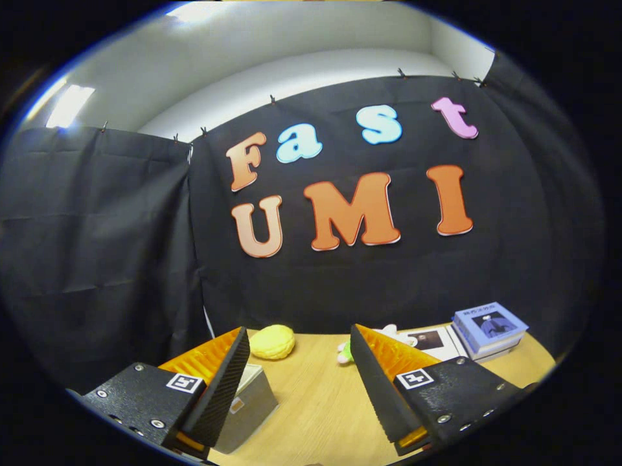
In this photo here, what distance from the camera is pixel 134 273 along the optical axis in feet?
2.365

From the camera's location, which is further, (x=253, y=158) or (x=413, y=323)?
(x=253, y=158)

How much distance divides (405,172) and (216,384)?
2.855ft

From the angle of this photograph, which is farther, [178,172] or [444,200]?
[178,172]

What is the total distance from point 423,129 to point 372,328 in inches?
38.37

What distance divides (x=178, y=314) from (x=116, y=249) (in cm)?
48.8

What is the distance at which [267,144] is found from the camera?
3.293ft

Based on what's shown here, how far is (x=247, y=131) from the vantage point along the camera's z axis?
1.075 metres

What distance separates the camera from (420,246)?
0.714 m

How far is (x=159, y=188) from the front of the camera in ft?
3.230

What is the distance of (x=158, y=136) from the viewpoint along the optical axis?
102.9 cm

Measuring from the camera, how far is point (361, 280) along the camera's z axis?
79.1cm

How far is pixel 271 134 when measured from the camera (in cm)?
99.8

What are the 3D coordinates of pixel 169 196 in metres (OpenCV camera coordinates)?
(-0.823, -0.258, 1.032)

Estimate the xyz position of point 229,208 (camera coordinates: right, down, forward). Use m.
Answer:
(-0.435, -0.153, 1.071)

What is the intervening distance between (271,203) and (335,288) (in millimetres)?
517

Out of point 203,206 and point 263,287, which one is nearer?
point 263,287

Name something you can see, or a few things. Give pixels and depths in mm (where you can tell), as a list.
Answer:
- white booklet (433, 342): 452 mm
- wooden table (312, 402)
